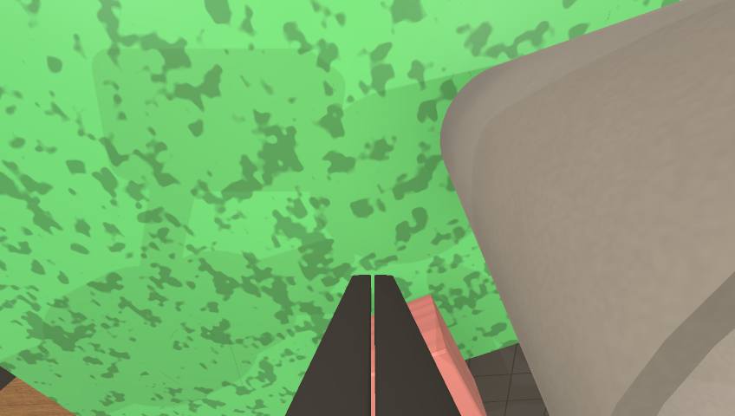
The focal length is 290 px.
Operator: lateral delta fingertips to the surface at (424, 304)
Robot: 0.023 m right, roughly.
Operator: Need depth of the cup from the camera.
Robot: Looks like 0.022 m.
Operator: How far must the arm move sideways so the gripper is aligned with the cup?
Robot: Maybe 0.018 m right.
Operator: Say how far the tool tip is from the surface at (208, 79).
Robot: approx 0.086 m
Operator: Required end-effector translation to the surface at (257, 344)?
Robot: Should be 0.058 m left, 0.065 m down and 0.031 m forward.
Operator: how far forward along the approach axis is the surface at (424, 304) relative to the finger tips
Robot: Close to 0.026 m.
